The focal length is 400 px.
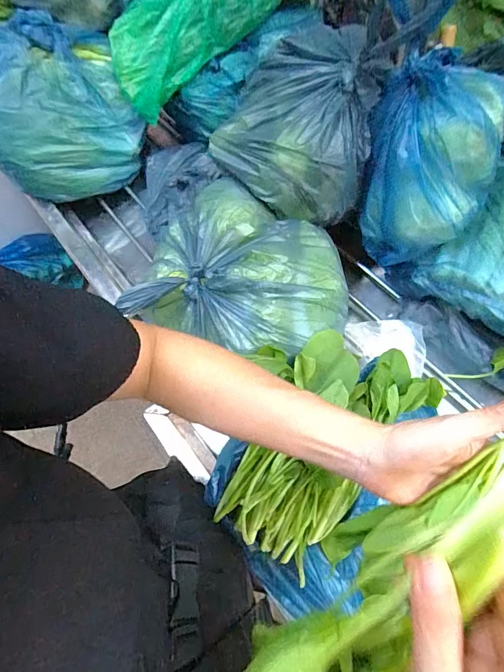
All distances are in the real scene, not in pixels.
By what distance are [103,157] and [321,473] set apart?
2.165 ft

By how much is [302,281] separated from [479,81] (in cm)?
29.0

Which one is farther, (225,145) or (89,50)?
(89,50)

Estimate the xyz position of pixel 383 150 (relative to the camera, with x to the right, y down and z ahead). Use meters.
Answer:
(0.161, -0.226, 0.472)

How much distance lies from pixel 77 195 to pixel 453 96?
648 mm

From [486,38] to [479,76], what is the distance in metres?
0.389

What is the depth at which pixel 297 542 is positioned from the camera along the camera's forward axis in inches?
17.11

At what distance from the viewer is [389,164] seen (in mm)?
467

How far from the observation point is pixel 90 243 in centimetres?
77.1

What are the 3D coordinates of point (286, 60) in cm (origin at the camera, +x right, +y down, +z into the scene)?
(4.4, -34.1, 48.8)

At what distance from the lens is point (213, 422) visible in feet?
1.108

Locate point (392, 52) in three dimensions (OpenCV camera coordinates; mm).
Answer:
(156, -311, 424)

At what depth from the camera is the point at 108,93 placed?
0.720 meters

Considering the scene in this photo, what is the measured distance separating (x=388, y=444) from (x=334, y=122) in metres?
0.367

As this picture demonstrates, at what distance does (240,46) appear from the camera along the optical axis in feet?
2.134

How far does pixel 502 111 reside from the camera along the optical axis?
0.414m

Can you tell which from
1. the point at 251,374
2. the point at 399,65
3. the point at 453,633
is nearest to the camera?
the point at 453,633

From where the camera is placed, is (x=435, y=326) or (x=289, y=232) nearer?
(x=289, y=232)

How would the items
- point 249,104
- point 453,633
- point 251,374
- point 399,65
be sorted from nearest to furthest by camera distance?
point 453,633, point 251,374, point 399,65, point 249,104

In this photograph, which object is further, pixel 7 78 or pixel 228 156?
pixel 7 78

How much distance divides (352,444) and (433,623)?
0.127 meters

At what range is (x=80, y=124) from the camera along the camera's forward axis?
700 mm

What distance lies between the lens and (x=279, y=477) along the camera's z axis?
1.421ft
